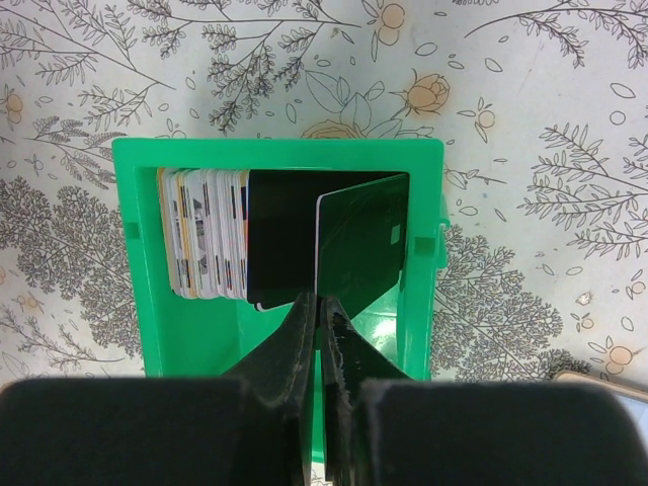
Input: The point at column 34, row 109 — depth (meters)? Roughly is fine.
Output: 0.25 m
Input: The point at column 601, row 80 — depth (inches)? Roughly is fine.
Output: 7 in
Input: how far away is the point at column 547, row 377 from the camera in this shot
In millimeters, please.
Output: 233 mm
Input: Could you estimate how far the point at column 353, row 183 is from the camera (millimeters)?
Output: 151 mm
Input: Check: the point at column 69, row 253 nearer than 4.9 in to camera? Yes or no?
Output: no
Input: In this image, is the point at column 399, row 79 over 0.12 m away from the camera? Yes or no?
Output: yes
